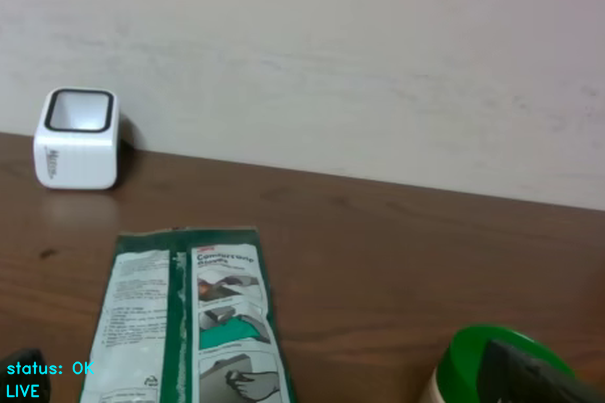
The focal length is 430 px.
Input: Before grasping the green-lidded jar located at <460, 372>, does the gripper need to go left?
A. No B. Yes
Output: A
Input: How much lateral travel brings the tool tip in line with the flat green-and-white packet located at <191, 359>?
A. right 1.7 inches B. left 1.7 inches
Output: B
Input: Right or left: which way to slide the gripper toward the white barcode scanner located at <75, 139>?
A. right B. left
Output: B
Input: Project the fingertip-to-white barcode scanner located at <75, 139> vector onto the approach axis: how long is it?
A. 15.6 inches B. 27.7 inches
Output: A
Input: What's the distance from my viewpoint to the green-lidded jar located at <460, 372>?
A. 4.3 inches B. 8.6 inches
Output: B
